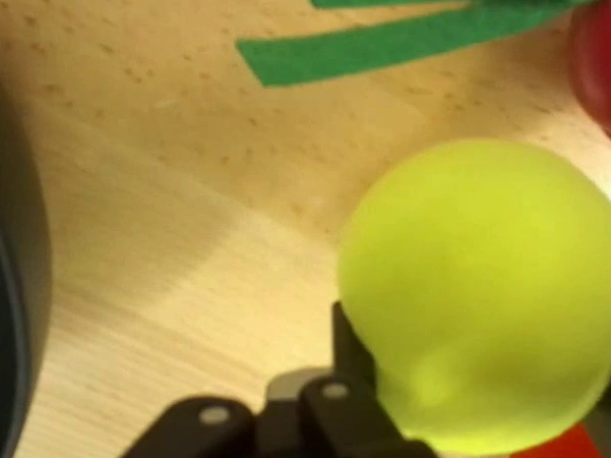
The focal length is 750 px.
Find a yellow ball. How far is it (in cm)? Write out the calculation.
Location: (488, 286)
Edge pixels: (433, 146), (552, 437)
Span in pixels = √((552 − 433)² + (437 − 146)²) = 314 px
Actual span ≈ 6.1 cm
Depth = focal length × actual span / span in pixels = 750 × 6.1 / 314 = 14.6 cm
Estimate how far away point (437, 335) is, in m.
0.14
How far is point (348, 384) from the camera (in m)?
0.13
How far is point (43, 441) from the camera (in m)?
0.23
